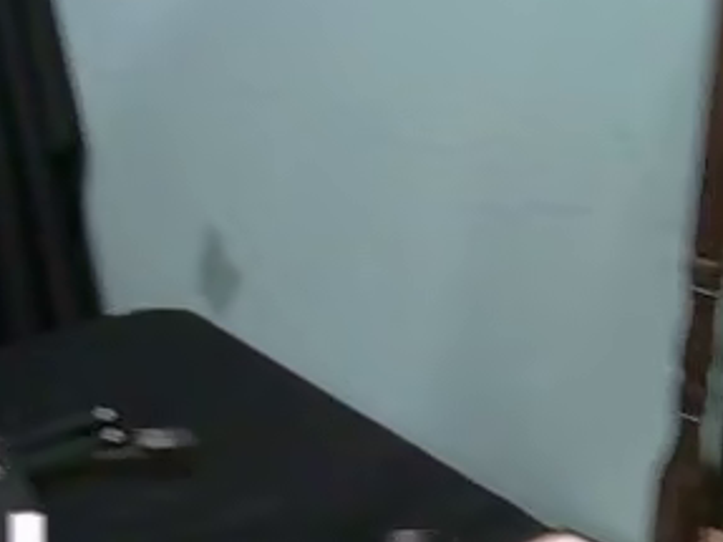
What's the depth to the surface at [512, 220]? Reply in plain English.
0.482 metres, roughly.
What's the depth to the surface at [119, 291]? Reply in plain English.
0.918 metres, roughly.
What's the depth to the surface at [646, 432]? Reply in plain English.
0.441 metres, roughly.
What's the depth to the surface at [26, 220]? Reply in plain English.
0.914 metres, roughly.
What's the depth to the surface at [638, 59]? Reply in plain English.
0.405 metres, roughly.
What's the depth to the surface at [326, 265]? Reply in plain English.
0.627 metres, roughly.
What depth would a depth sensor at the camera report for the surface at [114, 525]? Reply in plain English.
I'd say 0.522 metres.
